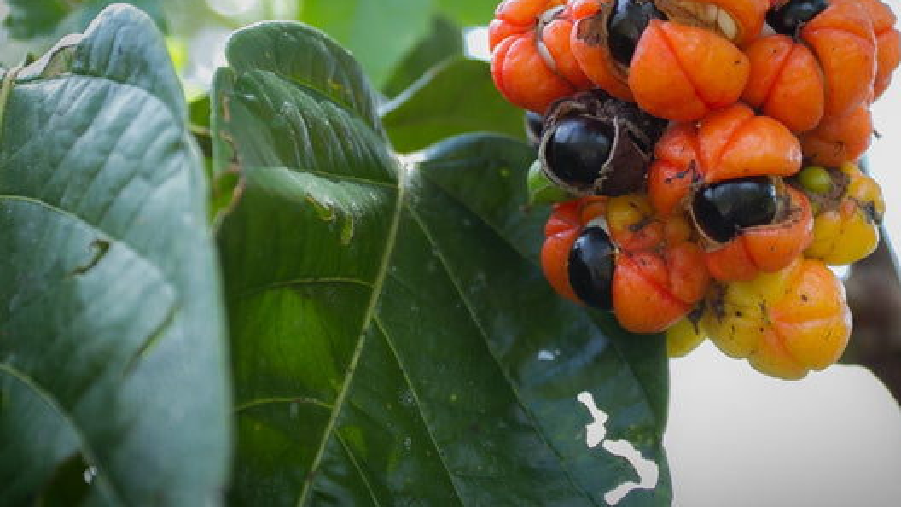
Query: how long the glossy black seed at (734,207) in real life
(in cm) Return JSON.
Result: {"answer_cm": 1.2}
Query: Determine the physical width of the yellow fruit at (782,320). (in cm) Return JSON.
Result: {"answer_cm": 2.1}
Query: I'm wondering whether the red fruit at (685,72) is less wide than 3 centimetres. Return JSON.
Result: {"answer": true}
